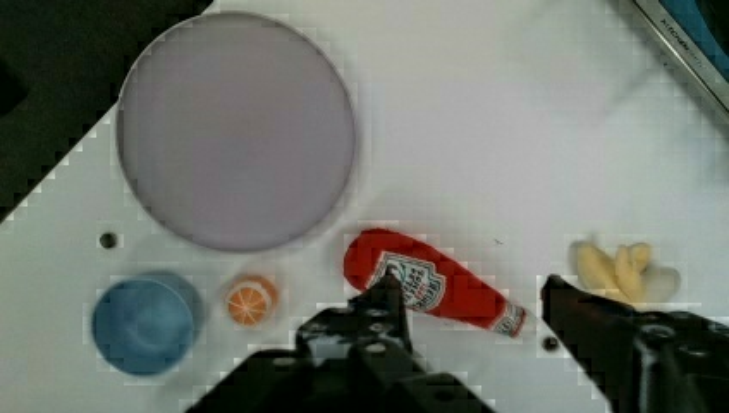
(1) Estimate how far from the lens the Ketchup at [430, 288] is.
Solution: 21.3 in
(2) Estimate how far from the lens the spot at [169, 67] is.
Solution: 21.1 in
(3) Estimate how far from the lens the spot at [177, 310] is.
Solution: 21.7 in
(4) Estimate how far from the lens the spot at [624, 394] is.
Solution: 5.0 in
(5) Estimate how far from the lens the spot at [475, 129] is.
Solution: 22.7 in
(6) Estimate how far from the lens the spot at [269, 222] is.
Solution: 22.3 in
